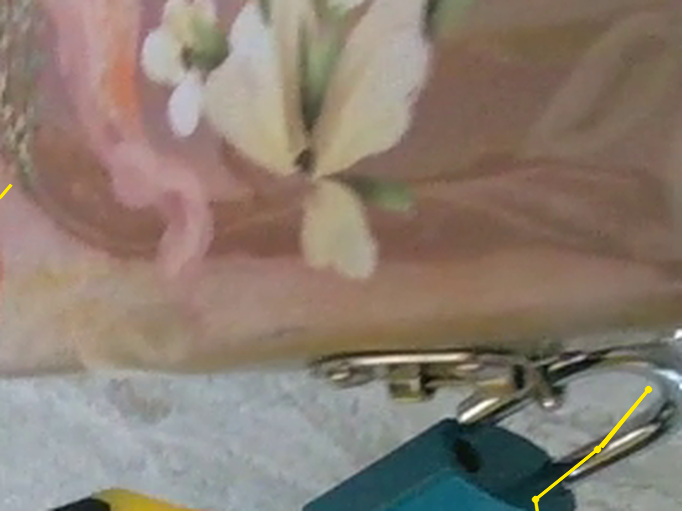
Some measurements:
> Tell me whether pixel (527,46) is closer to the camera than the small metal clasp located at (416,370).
Yes.
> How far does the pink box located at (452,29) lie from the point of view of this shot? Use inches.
2.8
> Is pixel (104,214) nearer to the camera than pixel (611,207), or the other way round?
pixel (611,207)
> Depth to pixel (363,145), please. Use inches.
3.1
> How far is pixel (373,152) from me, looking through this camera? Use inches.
3.0
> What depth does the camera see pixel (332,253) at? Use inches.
3.2
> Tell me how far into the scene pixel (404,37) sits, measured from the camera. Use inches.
2.9
